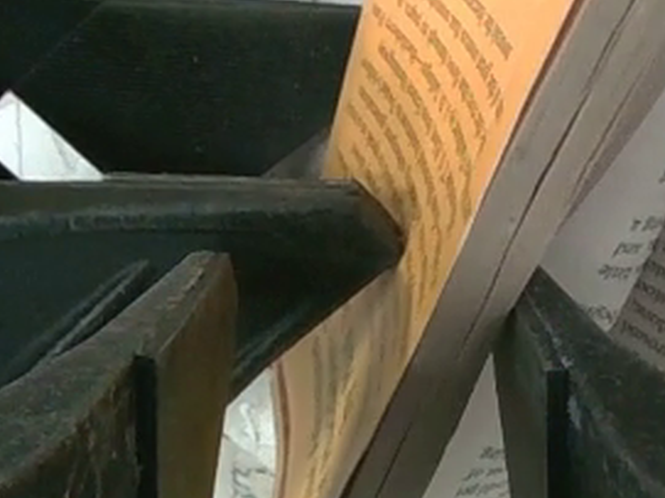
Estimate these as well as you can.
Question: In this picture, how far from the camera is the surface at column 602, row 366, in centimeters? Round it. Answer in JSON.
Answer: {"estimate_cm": 10}

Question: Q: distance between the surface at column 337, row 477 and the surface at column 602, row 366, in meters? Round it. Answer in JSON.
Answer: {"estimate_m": 0.06}

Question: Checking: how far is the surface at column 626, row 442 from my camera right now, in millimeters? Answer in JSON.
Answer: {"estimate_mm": 82}

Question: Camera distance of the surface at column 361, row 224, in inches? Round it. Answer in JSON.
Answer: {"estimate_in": 6}

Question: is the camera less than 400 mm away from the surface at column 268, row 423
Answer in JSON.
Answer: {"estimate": true}

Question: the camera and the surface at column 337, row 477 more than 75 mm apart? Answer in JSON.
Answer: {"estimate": true}

